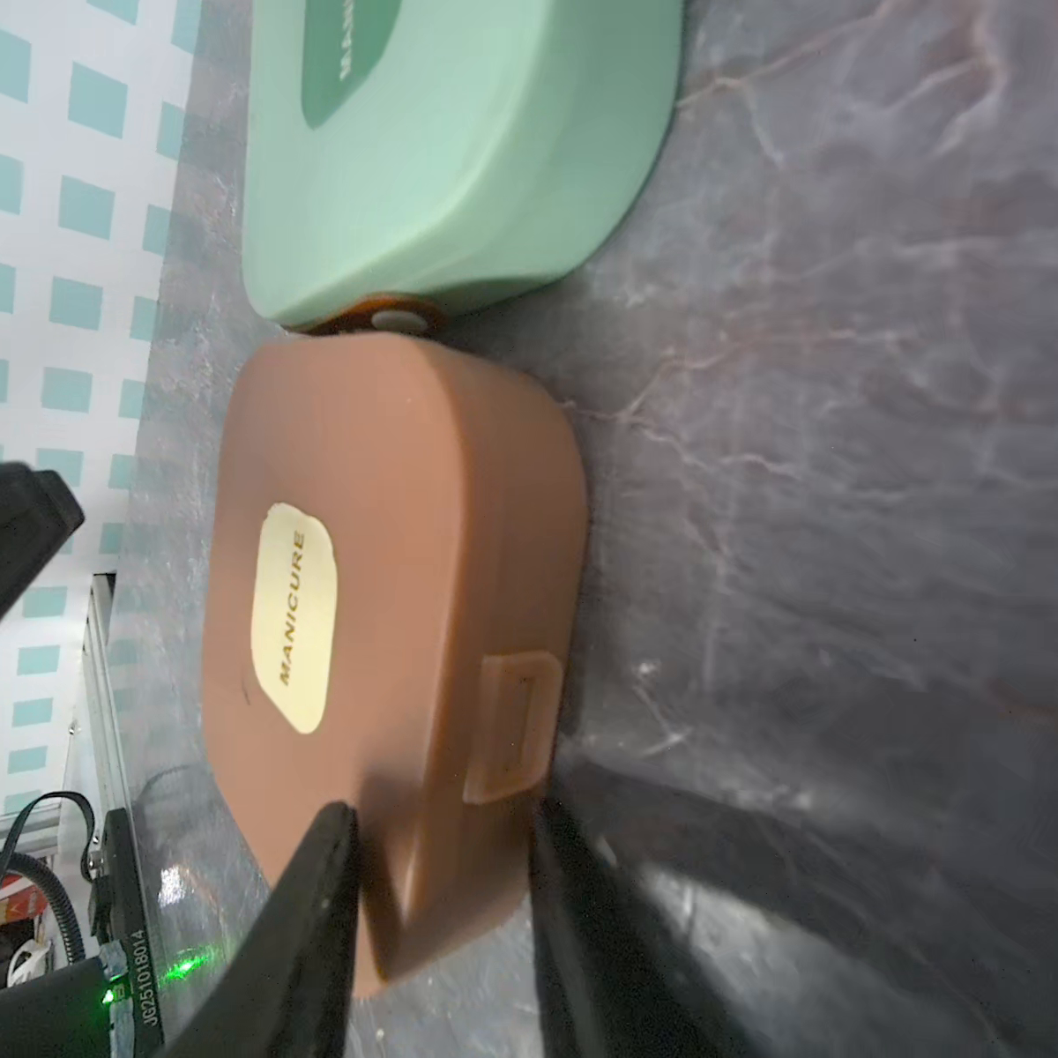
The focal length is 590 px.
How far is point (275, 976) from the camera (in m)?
0.064
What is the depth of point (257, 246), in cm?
13.7
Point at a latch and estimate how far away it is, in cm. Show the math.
Position in the image: (517, 723)
Endpoints: (504, 799), (525, 652)
Apparent size = sqrt((525 - 504)**2 + (799 - 652)**2) = 148 px
Physical size ~ 2.2 cm
Depth = focal length * physical size / apparent size = 590 * 2.2 / 148 = 8.8 cm
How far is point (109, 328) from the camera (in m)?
0.420
